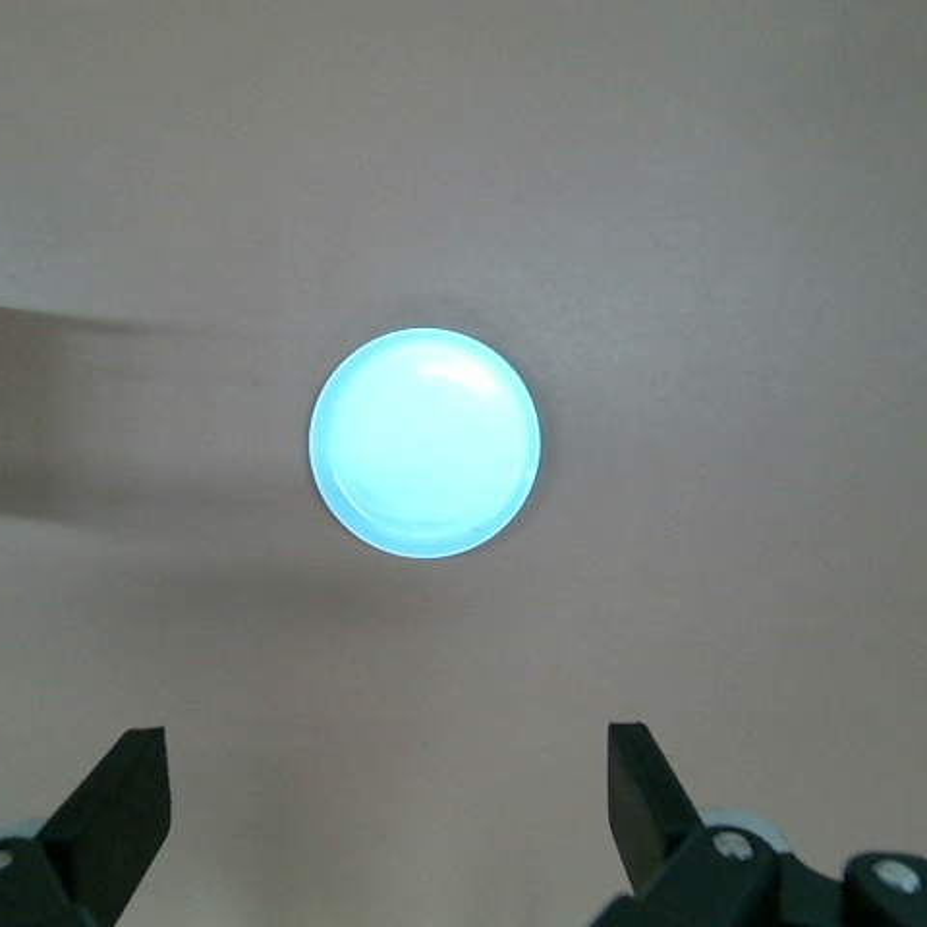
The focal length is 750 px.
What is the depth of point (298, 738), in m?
0.641
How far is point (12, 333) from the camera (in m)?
0.607
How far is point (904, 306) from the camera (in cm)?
59.8
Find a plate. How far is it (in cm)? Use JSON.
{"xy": [425, 447], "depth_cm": 61.2}
